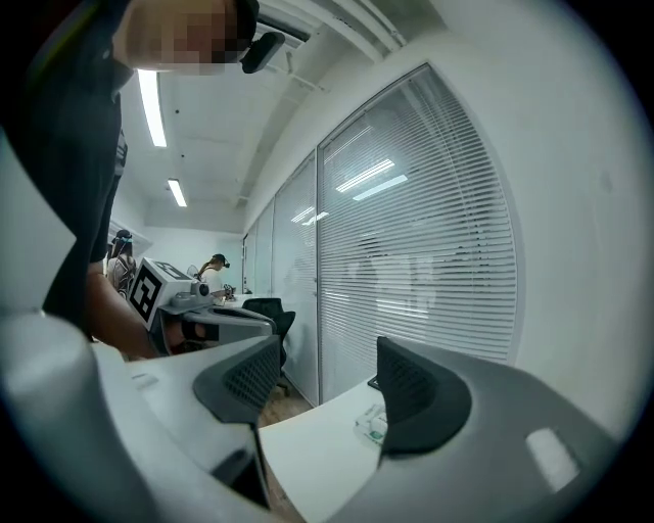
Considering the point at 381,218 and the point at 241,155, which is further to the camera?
the point at 241,155

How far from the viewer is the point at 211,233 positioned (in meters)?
3.98

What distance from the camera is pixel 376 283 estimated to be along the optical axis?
79.5cm

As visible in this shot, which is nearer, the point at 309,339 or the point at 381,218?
the point at 381,218

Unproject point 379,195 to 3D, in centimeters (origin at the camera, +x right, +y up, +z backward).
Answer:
(28.1, 36.1, -78.9)

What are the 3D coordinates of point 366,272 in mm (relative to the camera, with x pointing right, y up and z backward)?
(213, -61, -851)

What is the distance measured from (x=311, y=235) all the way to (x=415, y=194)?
2.767ft

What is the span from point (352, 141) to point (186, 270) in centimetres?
514.9

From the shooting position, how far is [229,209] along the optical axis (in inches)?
166.99

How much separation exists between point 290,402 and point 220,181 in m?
4.42

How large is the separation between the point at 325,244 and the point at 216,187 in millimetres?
3943

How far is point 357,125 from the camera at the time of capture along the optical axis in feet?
2.99

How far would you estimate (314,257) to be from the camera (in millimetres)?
1215

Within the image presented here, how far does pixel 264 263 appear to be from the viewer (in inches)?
95.31

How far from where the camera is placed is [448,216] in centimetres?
52.8

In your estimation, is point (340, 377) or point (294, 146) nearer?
point (340, 377)

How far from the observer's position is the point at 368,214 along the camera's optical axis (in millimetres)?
847
